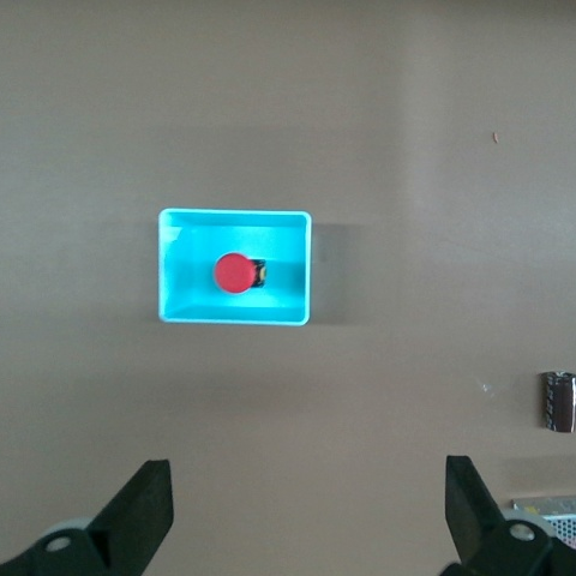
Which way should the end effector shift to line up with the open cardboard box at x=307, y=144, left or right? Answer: There isn't an open cardboard box in this view.
Where in the image can you see the red button? Answer: x=233, y=274
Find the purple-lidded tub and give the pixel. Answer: I don't see a purple-lidded tub.
